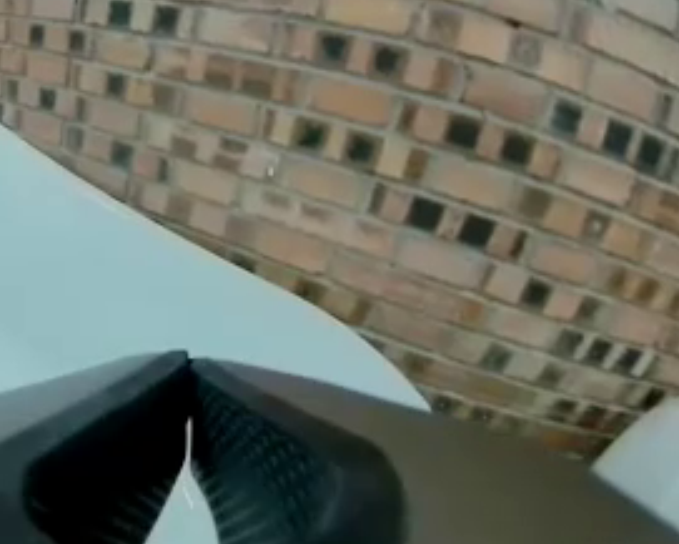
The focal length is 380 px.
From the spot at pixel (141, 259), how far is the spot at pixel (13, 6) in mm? 572 mm
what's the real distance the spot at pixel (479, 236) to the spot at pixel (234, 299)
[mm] 358 mm
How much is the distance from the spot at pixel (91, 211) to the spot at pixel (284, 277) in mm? 348 mm
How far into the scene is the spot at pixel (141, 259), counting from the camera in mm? 555 mm
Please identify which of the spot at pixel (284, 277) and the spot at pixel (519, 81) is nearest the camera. The spot at pixel (519, 81)
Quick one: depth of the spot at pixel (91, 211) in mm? 543 mm
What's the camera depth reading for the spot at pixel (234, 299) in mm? 560 mm
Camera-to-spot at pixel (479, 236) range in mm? 560 mm
